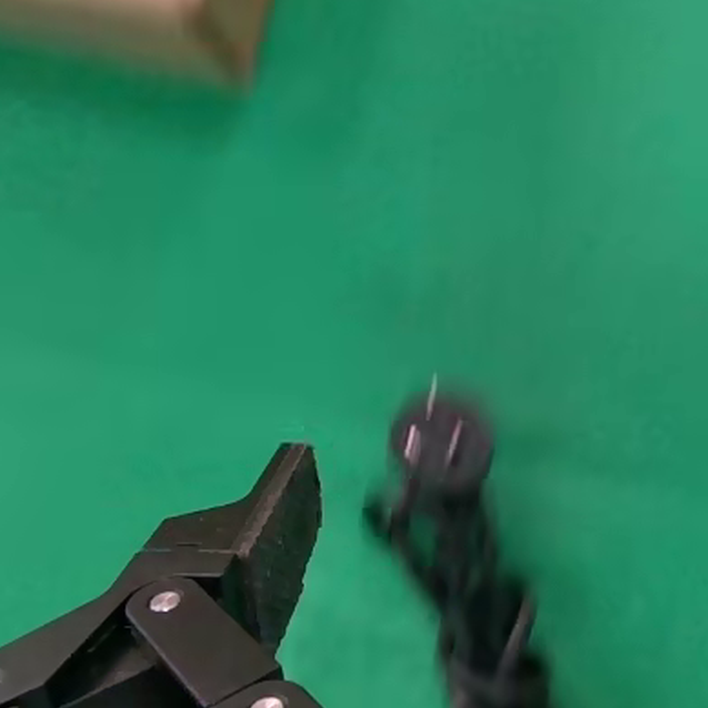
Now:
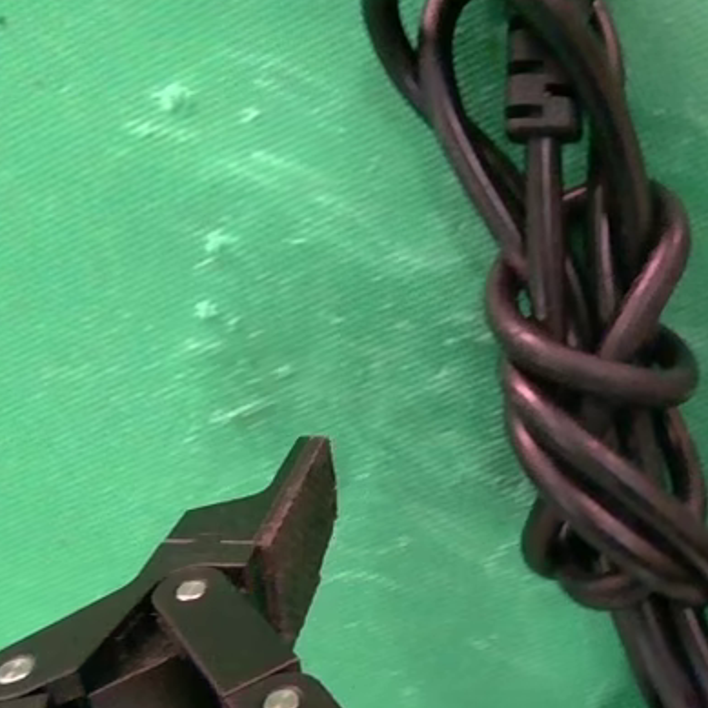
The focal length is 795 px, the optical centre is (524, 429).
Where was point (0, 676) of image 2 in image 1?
on the gripper
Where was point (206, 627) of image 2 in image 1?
on the gripper
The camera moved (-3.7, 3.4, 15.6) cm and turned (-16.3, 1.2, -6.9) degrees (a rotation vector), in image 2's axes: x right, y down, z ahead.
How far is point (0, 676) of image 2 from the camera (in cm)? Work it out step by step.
Match in image 1: it moves with the camera, so can't triangulate
Depth: about 9.3 cm
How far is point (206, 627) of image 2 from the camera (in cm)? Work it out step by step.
Match in image 1: it moves with the camera, so can't triangulate
Depth: about 9.9 cm
